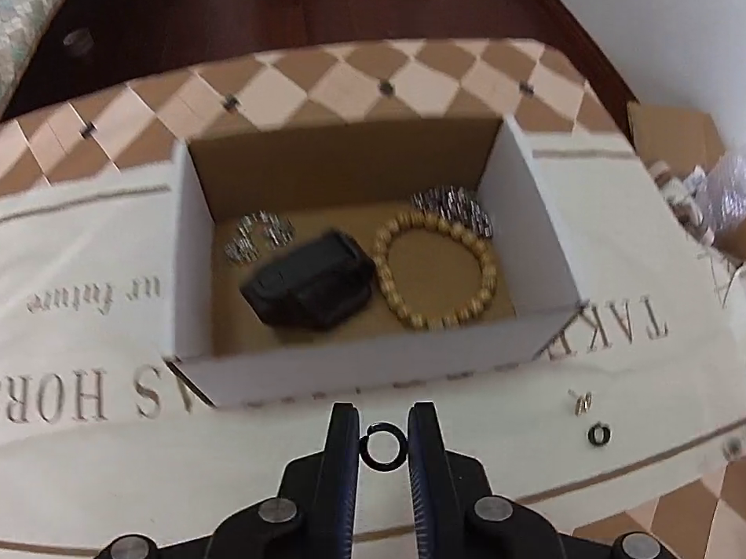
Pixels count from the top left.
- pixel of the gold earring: 579,402
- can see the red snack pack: no
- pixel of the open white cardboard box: 376,362
